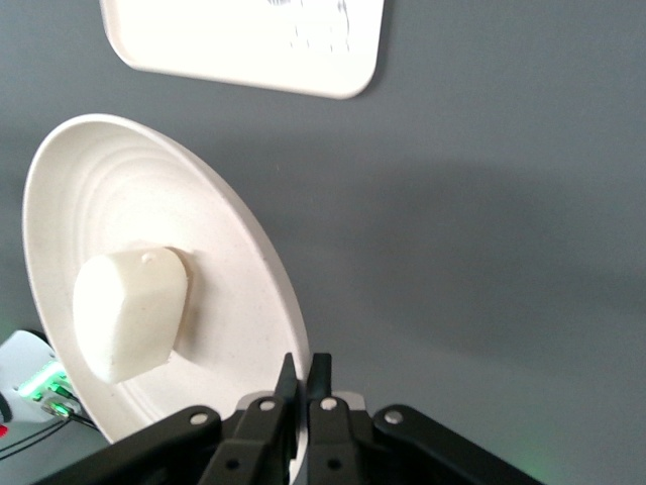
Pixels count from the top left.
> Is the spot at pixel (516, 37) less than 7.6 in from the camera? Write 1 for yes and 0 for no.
0
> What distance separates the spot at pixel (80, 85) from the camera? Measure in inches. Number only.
19.0
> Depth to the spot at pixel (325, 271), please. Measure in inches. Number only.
18.8
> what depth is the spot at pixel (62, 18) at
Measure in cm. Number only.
45.1
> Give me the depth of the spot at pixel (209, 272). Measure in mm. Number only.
187
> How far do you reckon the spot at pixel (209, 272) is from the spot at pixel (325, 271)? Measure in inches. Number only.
11.7
